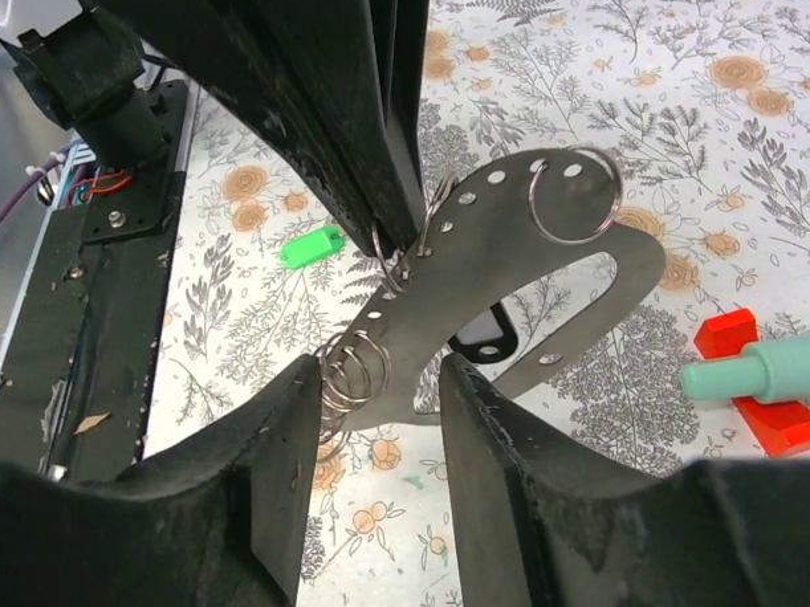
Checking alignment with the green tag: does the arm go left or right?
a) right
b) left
b) left
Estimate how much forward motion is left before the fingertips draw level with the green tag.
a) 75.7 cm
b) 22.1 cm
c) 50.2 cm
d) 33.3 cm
b) 22.1 cm
